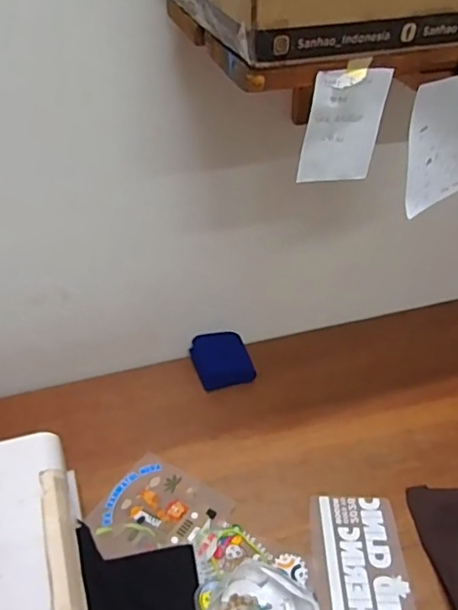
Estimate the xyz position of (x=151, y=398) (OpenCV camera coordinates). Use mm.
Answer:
(-153, 186, 1071)

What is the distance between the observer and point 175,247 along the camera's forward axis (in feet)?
3.51

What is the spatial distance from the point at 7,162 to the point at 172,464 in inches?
21.93

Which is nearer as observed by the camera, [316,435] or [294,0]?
[294,0]

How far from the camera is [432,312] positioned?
1.26m

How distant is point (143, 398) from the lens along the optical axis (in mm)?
1070

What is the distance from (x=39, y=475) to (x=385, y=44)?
0.65 metres

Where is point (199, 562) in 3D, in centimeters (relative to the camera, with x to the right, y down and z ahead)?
(-4.5, 39.6, 80.8)

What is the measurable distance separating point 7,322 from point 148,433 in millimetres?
328

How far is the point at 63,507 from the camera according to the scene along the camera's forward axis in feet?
2.31

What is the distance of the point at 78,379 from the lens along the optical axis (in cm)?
110.9

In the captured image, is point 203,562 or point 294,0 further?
point 203,562

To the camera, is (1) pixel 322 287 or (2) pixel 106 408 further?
(1) pixel 322 287

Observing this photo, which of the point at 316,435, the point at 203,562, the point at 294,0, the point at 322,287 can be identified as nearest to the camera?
the point at 294,0

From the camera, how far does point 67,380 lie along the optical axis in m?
1.11

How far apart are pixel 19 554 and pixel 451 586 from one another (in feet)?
2.01

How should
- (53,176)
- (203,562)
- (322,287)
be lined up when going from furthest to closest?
(322,287) → (53,176) → (203,562)

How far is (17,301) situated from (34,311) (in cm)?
3.7

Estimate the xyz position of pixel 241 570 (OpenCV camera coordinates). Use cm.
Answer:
(1.9, 39.4, 78.0)

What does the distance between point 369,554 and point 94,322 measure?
0.65m

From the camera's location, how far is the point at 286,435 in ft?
3.29

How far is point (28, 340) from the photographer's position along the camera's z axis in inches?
40.88

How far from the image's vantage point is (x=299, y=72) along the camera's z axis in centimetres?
51.0
